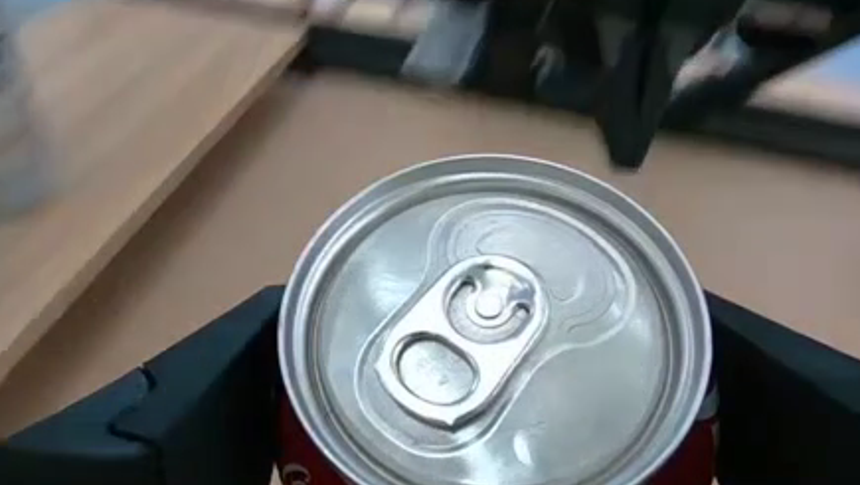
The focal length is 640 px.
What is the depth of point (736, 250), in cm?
41.5
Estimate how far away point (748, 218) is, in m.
0.443
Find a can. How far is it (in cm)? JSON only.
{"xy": [495, 349], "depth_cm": 8.2}
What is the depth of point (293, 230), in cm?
40.7
